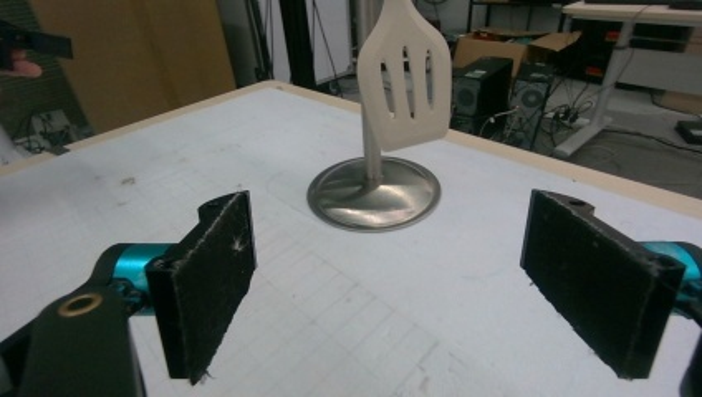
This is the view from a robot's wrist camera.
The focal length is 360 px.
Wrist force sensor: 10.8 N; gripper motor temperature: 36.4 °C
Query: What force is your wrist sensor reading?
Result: My wrist force sensor reads 10.8 N.
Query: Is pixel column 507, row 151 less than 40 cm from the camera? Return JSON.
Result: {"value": false}
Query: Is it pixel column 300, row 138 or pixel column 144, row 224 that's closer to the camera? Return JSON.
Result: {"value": "pixel column 144, row 224"}
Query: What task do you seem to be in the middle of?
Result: Probably handling a hanging kitchen utensil
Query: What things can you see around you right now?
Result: I can see my two black gripper pads, a pale slotted spatula, a round-based metal stand, a white tabletop, and cardboard boxes, cables and black equipment in the background.
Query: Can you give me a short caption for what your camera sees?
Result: A robot gripper's open jaws face a metal stand on a white table in a cluttered workspace.
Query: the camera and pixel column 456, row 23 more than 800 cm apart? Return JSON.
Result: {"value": false}
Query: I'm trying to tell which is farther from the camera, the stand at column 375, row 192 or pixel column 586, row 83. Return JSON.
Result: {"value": "pixel column 586, row 83"}
